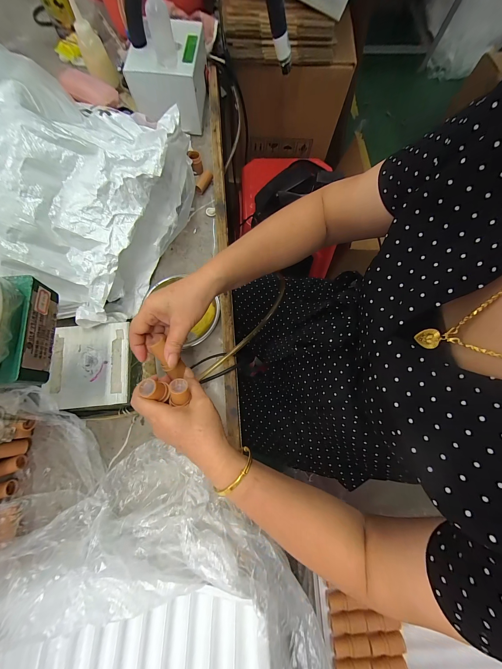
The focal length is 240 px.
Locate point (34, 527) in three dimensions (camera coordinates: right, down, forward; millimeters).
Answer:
(-280, 250, 315)

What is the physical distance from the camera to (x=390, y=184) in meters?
0.253

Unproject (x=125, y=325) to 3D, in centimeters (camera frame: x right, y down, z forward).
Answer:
(-19.3, -1.4, 37.3)

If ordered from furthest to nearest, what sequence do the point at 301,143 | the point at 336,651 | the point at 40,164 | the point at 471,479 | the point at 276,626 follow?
1. the point at 301,143
2. the point at 336,651
3. the point at 40,164
4. the point at 276,626
5. the point at 471,479

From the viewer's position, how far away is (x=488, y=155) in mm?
164

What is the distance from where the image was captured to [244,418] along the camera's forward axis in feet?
1.582

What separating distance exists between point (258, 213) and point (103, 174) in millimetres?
395

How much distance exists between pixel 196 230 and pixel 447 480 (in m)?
0.498

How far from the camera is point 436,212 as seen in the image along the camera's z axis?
7.71 inches

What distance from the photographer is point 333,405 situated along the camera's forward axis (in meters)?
0.321

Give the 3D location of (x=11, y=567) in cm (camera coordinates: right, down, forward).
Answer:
(-25.3, 24.6, 25.8)

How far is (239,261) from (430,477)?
277 mm

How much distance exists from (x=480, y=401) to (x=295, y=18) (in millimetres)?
839

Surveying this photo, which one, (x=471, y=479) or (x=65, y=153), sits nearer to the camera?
(x=471, y=479)

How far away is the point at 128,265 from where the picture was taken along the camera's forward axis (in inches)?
16.85

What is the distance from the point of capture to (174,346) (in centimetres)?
29.3

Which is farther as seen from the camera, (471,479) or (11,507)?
(11,507)

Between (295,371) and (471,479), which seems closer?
(471,479)

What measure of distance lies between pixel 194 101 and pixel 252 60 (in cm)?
25.6

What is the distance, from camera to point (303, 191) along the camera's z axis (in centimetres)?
66.1

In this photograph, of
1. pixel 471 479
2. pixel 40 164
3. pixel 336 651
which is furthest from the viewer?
pixel 336 651

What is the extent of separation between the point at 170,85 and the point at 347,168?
780 mm

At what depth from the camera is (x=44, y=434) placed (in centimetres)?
37.0
